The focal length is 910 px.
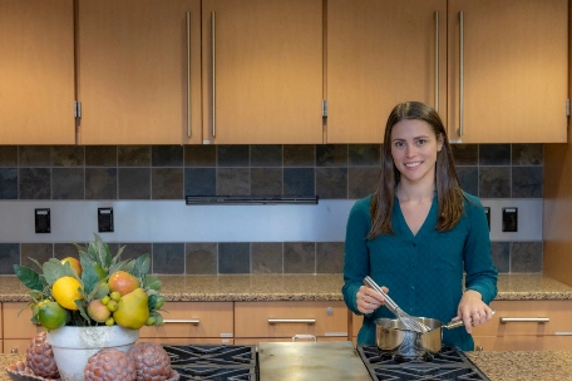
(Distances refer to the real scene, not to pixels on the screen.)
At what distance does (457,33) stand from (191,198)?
4.41 feet

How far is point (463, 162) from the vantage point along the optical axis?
4.11 meters

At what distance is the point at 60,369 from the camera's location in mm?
1758

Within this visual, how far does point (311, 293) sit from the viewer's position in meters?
3.51

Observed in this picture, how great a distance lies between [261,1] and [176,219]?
1046 millimetres

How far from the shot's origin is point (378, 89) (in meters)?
3.69

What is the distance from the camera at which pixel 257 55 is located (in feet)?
12.1

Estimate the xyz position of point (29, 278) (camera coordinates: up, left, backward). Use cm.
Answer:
(-17, 50, -178)

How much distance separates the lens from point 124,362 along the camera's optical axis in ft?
5.56

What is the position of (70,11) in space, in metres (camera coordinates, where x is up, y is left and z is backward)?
(0.72, 0.86, -3.65)

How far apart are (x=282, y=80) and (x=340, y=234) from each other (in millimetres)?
794

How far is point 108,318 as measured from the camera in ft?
5.61

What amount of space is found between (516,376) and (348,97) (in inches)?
72.4

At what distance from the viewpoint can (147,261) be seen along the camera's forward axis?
1.82 m

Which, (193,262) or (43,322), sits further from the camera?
(193,262)

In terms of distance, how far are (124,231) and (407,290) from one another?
6.02 ft

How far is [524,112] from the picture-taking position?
12.2 feet

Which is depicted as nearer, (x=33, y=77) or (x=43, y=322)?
(x=43, y=322)

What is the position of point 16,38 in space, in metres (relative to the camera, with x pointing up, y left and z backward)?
(0.61, 1.08, -3.64)

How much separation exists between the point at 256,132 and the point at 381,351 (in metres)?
1.68

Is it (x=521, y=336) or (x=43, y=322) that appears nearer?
(x=43, y=322)
